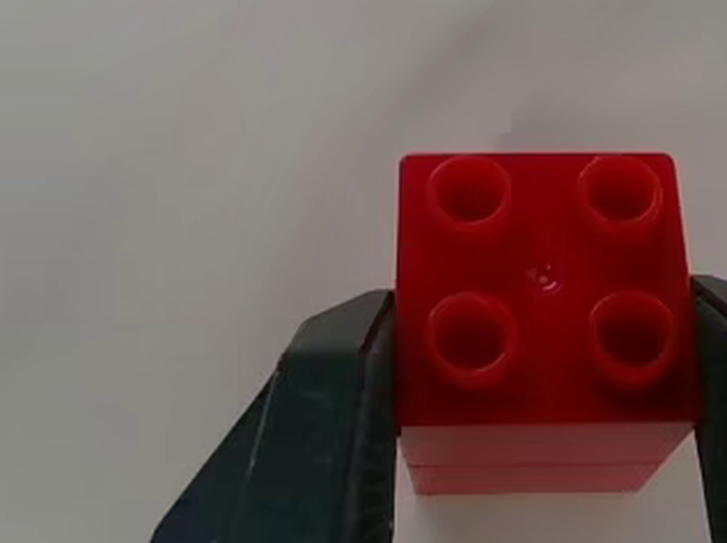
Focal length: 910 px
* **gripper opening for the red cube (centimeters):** 2.9
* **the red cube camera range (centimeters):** 9.0
